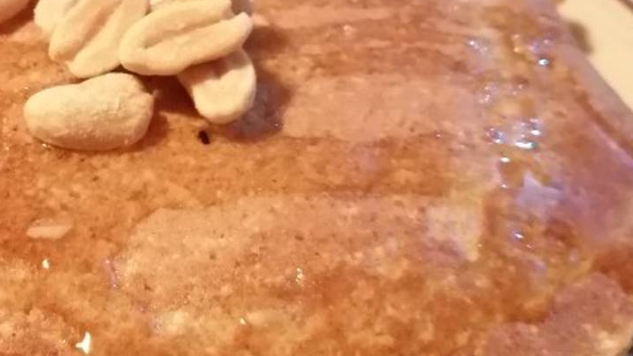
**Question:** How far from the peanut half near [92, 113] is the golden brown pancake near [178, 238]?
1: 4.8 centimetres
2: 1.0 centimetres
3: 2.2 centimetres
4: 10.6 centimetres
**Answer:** 3: 2.2 centimetres

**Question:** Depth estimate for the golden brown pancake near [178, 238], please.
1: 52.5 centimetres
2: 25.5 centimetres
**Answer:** 2: 25.5 centimetres

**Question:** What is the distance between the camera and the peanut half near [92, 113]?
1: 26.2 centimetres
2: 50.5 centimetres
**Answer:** 1: 26.2 centimetres

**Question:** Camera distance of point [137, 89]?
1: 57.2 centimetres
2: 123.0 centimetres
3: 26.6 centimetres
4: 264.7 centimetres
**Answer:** 3: 26.6 centimetres

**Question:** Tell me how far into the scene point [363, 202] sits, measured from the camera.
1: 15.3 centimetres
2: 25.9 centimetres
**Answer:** 2: 25.9 centimetres

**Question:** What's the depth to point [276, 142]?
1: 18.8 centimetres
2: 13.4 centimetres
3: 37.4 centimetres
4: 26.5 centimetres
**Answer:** 4: 26.5 centimetres

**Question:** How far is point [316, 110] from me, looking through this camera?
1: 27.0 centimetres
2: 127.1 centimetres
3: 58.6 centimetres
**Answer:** 1: 27.0 centimetres

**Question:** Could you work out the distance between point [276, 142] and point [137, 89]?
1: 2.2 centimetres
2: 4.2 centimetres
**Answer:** 1: 2.2 centimetres

